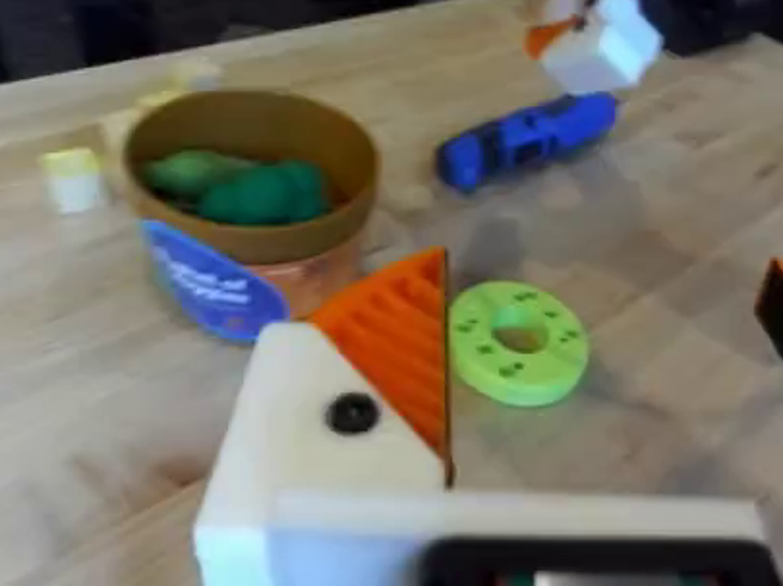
the blue screwdriver depth (centimetres): 58.4
sensor-to-yellow-orange bucket distance (centimetres): 36.4
estimated width of the blue screwdriver (centimetres): 4.9
